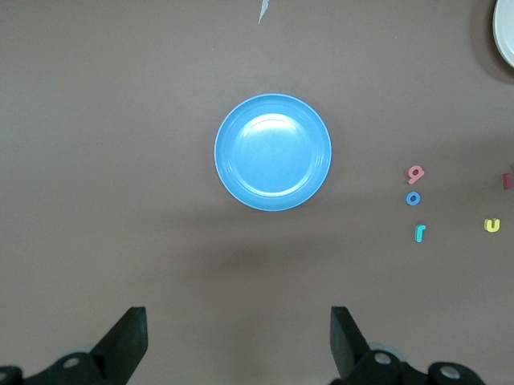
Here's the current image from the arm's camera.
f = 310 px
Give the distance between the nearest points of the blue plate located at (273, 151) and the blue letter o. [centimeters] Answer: 16 centimeters.
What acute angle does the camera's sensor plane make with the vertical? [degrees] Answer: 81°.
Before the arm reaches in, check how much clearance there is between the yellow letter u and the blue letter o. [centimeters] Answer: 13 centimeters.
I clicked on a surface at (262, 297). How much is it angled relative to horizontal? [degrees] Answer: 0°.
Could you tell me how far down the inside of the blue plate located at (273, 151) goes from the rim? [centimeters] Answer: 2 centimeters.
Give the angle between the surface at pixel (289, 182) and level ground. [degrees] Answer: 4°.
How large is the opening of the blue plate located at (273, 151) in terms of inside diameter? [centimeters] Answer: 19 centimeters.
